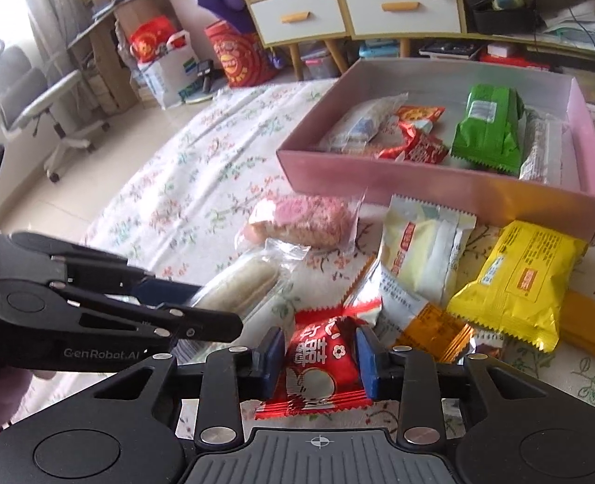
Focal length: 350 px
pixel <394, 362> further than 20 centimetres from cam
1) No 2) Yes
1)
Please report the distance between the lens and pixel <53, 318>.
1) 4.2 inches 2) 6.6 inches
1)
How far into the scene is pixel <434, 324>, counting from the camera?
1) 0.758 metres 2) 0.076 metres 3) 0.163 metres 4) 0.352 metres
3)
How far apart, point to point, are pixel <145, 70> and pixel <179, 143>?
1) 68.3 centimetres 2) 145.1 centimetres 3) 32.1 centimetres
2)
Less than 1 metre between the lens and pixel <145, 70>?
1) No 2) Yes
1)
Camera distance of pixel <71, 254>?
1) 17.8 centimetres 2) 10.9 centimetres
1)
